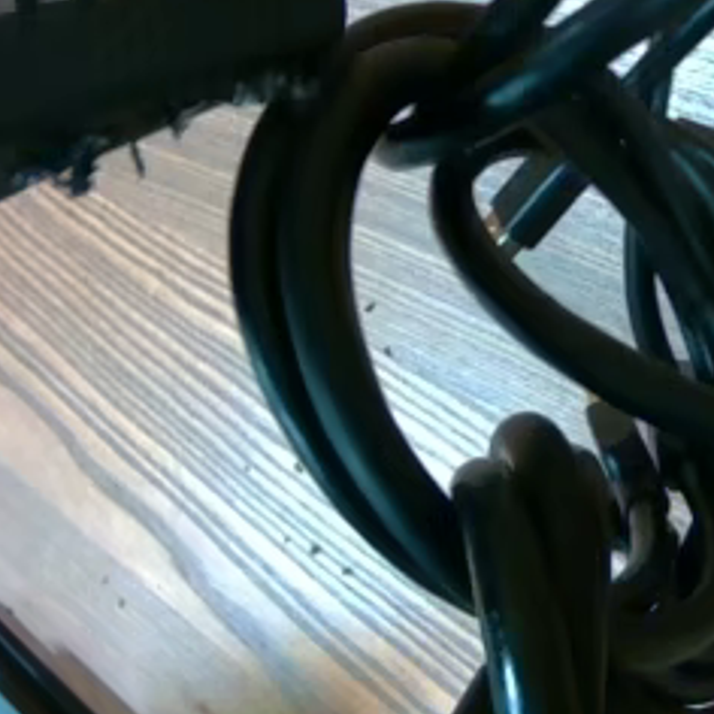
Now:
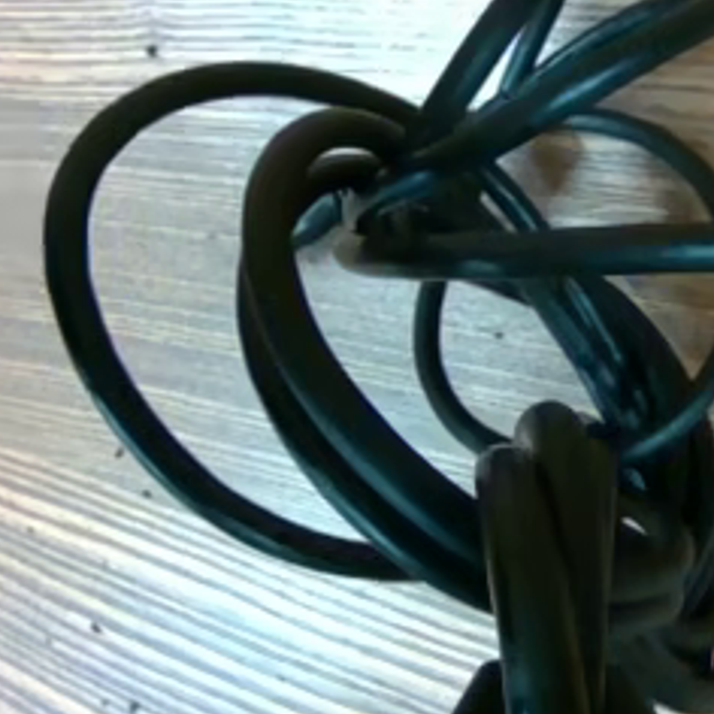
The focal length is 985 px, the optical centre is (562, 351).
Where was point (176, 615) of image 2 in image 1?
hidden
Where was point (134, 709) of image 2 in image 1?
[315, 552]
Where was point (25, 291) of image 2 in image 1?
hidden
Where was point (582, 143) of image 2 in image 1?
out of view
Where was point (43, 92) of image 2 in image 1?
out of view
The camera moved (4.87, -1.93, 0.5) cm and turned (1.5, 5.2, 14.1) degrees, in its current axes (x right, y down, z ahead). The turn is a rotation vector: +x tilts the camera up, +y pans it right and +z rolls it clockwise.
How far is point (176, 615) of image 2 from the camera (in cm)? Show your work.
Match in image 1: hidden, so can't triangulate
Estimated depth ~ 31.4 cm
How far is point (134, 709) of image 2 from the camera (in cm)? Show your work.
Match in image 1: (315, 552)
Lens distortion: small
With the camera's turn undone = (315, 552) rotated by (-1.5, -5.2, -14.1) degrees = (279, 651)
Disparity in x = 279 - 134 = 145 px
Pixels from centre = 279 - 562 = -283 px
Depth = (focal length * move right - pixels from centre * move ahead) / disparity = (985 * 4.87 - (-283) * 0.5) / 145 = (4796.95 - (-141.5)) / 145 = 4938.45 / 145 = 34.1 cm
